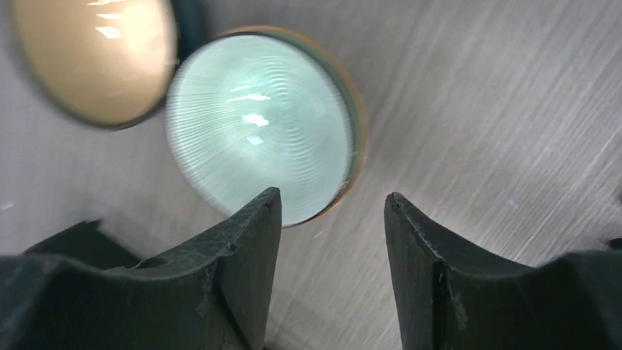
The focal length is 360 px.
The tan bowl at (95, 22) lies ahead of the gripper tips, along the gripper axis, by 138 mm.
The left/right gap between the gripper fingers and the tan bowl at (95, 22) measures 160 mm to the left.
